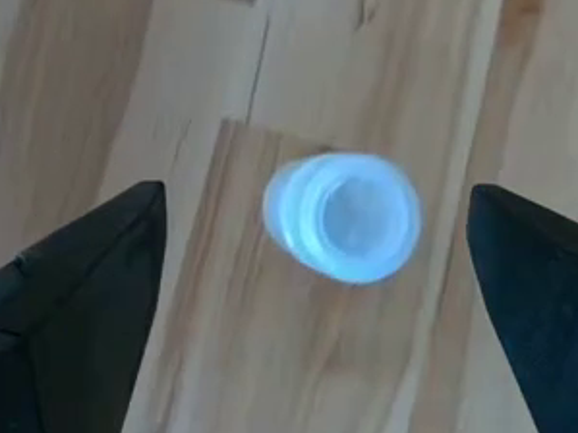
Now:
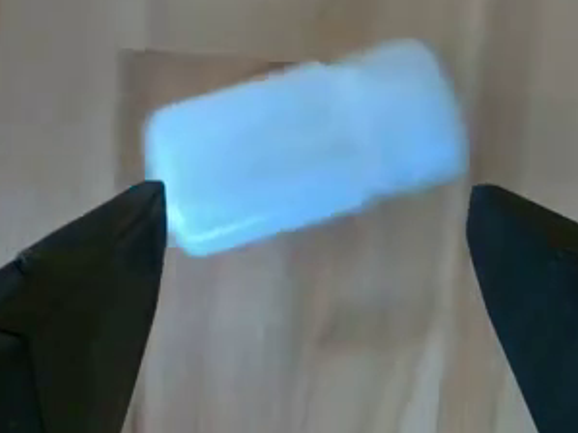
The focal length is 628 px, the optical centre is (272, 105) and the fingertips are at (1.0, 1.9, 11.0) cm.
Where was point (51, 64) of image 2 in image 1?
[170, 120]
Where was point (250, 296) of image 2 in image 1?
[276, 326]
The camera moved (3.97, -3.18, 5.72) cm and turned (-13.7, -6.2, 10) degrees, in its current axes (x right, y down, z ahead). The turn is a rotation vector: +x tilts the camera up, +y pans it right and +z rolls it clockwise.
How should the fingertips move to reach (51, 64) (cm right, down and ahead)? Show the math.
Same point in image 1: (170, 120)
Lens distortion: small
Corrected for the turn = (170, 120) rotated by (13.7, 6.2, -10) degrees = (228, -19)
Parallax in x = 228 − 51 = 177 px
Pixels from centre = 228 − 272 = -44 px
Depth = (focal length × move right − pixels from centre × move ahead) / parallax = (628 × 3.97 − (-44) × 5.72) / 177 = (2493.16 − (-251.68)) / 177 = 2744.84 / 177 = 15.5 cm
Right of the camera = (x − centre x) × depth / focal length = (51 − 272) × 15.5 / 628 = -5.5 cm
Down from the camera = (y − centre y) × depth / focal length = (64 − 105) × 15.5 / 628 = -1.0 cm
From the fingertips = (right, down, depth) − fingertips = (-5.5, -1.0, 15.5) − (1.0, 1.9, 11.0) = (-6.5, -2.9, 4.5) cm
Between the fingers? no
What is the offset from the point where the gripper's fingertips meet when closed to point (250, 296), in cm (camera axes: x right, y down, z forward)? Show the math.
Same point in image 1: (276, 326)
Lens distortion: small
Corrected for the turn = (276, 326) rotated by (13.7, 6.2, -10) degrees = (366, 160)
Parallax in y = 160 − 296 = -136 px
Pixels from centre = 160 − 105 = 55 px
Depth = (focal length × move down − pixels from centre × move ahead) / parallax = (628 × (-3.18) − 55 × 5.72) / (-136) = (-1997.04 − 314.6) / (-136) = -2311.64 / (-136) = 17.0 cm
Right of the camera = (x − centre x) × depth / focal length = (250 − 272) × 17.0 / 628 = -0.6 cm
Down from the camera = (y − centre y) × depth / focal length = (296 − 105) × 17.0 / 628 = 5.2 cm
From the fingertips = (right, down, depth) − fingertips = (-0.6, 5.2, 17.0) − (1.0, 1.9, 11.0) = (-1.6, 3.3, 6.0) cm
Between the fingers? no
